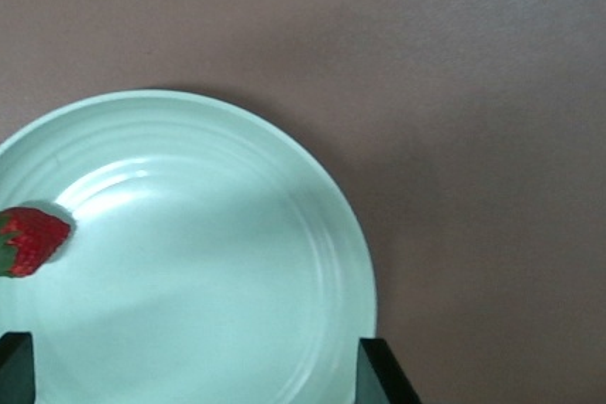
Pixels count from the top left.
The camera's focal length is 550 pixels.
### Tell me the along-axis distance from the gripper's tips to the mint-green plate near x=198, y=240. (in metres) No need to be exact.
0.10 m

